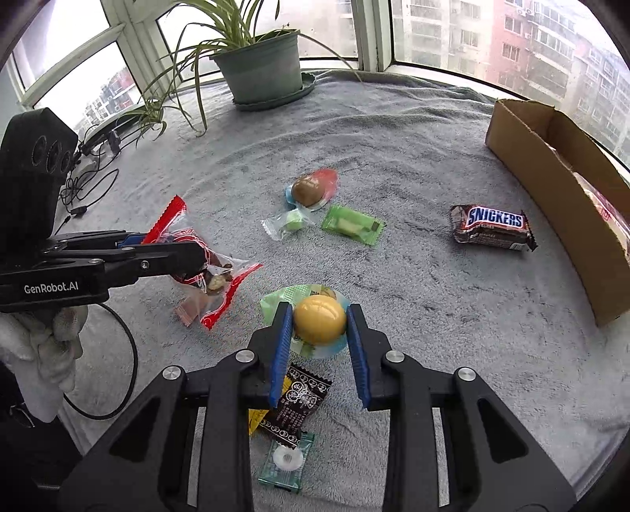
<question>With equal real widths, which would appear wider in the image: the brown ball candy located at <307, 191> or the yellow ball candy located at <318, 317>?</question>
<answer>the yellow ball candy</answer>
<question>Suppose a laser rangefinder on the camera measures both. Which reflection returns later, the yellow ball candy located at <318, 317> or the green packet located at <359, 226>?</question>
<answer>the green packet</answer>
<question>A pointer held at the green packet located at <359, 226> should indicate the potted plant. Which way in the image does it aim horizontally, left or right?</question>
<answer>left</answer>
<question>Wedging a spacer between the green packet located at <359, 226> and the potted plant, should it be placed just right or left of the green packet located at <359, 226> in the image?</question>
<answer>left</answer>
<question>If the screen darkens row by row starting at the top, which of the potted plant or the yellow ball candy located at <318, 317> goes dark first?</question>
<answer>the potted plant</answer>
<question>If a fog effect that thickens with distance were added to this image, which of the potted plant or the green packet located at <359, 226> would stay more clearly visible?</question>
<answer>the green packet</answer>
